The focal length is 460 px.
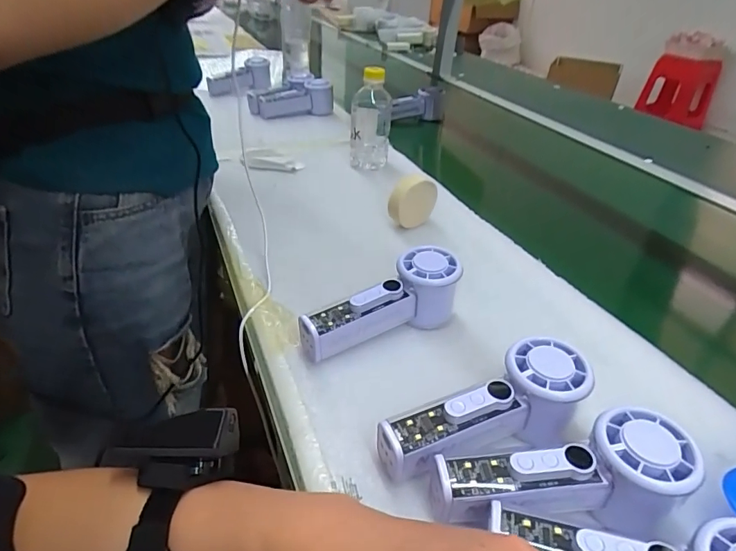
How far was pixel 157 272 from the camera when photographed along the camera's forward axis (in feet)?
1.591

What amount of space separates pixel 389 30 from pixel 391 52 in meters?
0.293

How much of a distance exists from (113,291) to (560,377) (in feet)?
1.368

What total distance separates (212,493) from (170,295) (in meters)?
0.293

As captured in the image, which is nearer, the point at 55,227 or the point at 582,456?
the point at 582,456

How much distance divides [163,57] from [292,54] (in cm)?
75.5

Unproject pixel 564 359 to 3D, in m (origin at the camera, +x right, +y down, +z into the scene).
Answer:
(0.137, 0.059, 0.321)

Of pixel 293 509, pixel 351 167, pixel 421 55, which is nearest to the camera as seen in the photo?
pixel 293 509

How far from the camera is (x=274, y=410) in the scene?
13.73 inches

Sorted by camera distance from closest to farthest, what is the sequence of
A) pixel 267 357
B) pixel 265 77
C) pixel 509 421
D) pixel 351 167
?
pixel 509 421 < pixel 267 357 < pixel 351 167 < pixel 265 77

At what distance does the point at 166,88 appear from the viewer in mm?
434

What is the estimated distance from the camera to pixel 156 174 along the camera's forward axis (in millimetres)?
458

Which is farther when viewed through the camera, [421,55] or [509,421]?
[421,55]

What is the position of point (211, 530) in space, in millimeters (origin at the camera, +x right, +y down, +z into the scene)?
(-85, 138, 249)

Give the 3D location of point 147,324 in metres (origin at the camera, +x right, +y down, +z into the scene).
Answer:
(-0.239, 0.054, 0.498)

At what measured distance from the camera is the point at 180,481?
0.868 ft

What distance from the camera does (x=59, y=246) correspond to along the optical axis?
16.77 inches

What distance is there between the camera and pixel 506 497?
0.860 feet

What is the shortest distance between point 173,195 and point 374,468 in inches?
13.68

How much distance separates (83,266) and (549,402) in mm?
421

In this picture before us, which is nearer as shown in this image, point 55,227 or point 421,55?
point 55,227

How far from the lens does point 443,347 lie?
0.418 meters

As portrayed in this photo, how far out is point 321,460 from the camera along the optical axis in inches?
12.07
